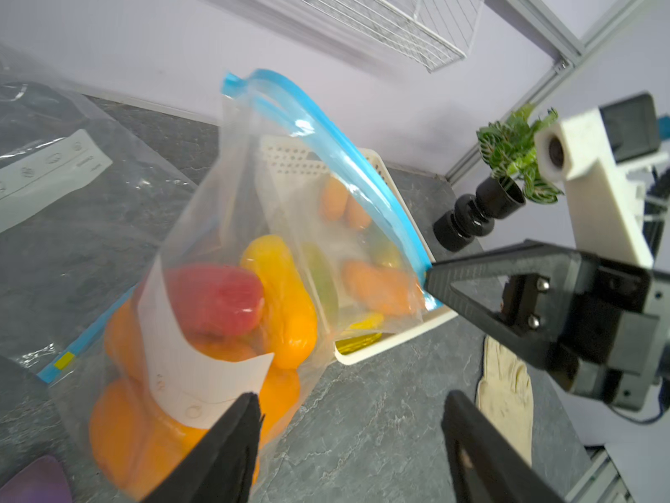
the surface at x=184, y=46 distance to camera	45 cm
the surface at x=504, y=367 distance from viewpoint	56 cm
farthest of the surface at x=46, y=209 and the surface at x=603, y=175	the surface at x=46, y=209
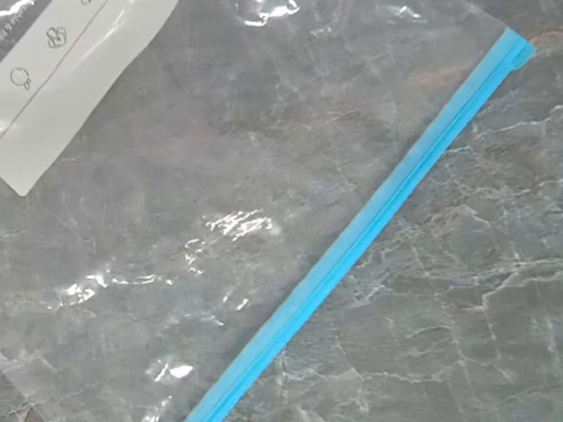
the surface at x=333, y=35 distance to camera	30 cm
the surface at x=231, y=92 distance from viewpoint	29 cm
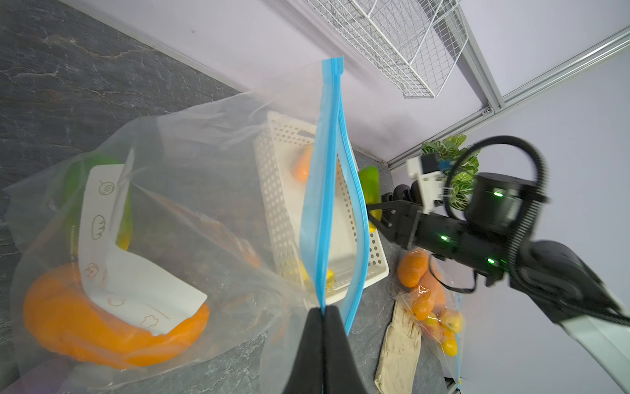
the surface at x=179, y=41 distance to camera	43 cm
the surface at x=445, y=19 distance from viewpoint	44 cm
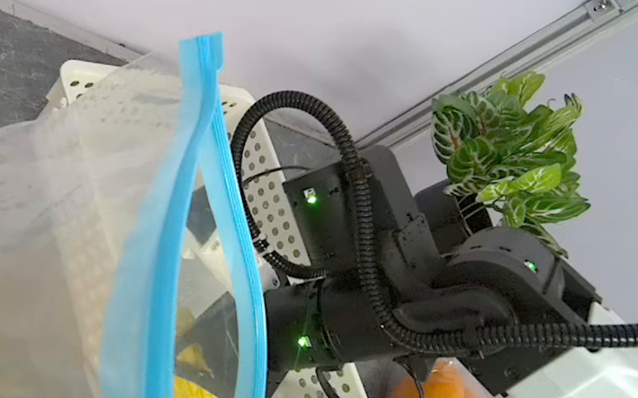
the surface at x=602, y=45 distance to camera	88 cm
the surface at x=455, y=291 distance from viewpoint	33 cm
